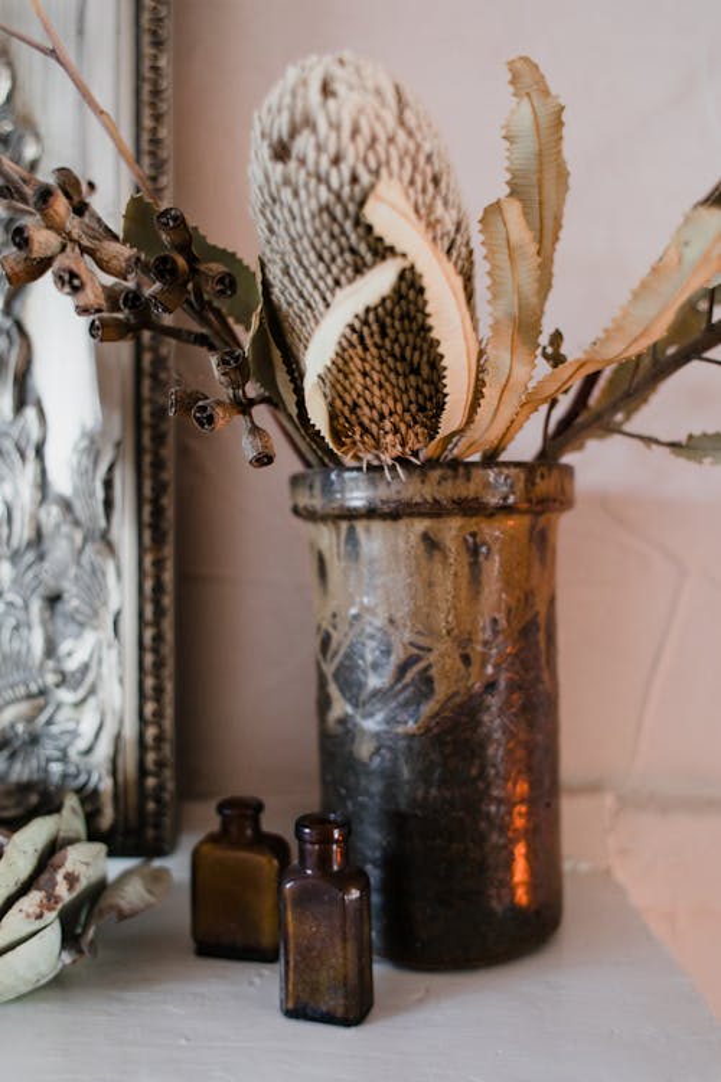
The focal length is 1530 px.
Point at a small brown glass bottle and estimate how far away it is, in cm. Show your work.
Position in the image: (325, 928)
Opposite edges: (320, 812), (328, 1020)
Size in the image = √((328 − 320)² + (1020 − 812)²) = 208 px
Actual size ≈ 7.2 cm
Depth = focal length × actual size / size in the image = 1530 × 7.2 / 208 = 53.0 cm
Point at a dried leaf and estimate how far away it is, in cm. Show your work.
Position in the image: (439, 302)
Opposite edges: (392, 181), (467, 417)
Size in the image = √((467 − 392)² + (417 − 181)²) = 248 px
Actual size ≈ 8.0 cm
Depth = focal length × actual size / size in the image = 1530 × 8.0 / 248 = 49.4 cm
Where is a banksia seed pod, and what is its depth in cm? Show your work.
Position in the image: (341, 245)
Opposite edges: (323, 58), (392, 456)
Size in the image = √((392 − 323)² + (456 − 58)²) = 404 px
Actual size ≈ 13.5 cm
Depth = focal length × actual size / size in the image = 1530 × 13.5 / 404 = 51.1 cm
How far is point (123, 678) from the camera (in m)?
0.670
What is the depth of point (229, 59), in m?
0.713
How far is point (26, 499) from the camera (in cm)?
66.5
